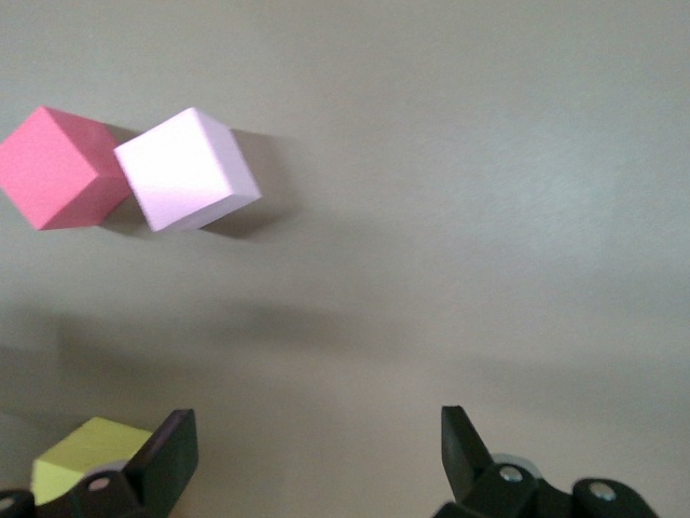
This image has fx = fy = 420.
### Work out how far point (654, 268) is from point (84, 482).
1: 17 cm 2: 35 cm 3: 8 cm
2: 35 cm

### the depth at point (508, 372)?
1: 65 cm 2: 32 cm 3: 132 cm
2: 32 cm

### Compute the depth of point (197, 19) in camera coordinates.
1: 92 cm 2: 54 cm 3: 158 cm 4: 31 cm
4: 31 cm

